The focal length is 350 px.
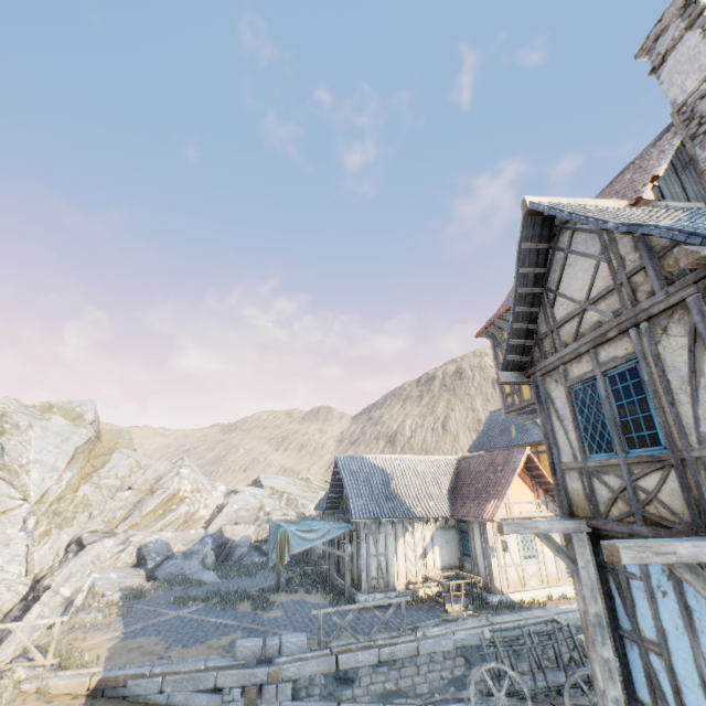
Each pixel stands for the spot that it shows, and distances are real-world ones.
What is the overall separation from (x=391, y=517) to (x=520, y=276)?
13.2 m

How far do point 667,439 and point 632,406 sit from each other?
27.0 inches

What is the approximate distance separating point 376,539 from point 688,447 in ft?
47.5

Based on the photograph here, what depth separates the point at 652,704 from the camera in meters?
5.10

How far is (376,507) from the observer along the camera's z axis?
55.0 ft

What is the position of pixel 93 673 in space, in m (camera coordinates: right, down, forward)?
(-7.08, 8.74, 9.62)

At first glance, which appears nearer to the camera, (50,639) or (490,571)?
(50,639)

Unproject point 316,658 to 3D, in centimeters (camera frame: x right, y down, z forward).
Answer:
(-111, 913, 1056)

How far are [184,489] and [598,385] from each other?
2979 cm

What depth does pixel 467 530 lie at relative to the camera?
669 inches

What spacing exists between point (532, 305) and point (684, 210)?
313 centimetres

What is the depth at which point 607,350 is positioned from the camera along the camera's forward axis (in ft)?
18.9

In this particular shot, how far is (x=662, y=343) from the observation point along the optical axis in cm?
482

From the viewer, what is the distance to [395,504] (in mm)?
17250

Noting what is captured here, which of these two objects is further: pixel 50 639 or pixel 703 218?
pixel 50 639

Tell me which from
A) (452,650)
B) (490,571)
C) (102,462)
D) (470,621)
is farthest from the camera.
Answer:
(102,462)

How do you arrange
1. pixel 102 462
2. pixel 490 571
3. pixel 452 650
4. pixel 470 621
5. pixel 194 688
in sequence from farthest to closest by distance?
pixel 102 462 > pixel 490 571 > pixel 470 621 > pixel 452 650 > pixel 194 688

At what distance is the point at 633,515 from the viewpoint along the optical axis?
5246 millimetres

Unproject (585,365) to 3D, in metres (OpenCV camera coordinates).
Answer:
(4.12, 0.23, 6.26)

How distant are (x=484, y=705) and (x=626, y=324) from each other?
8.95m

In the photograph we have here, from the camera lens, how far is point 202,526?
1059 inches

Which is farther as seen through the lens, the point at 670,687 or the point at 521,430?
the point at 521,430

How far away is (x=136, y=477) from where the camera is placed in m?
29.9
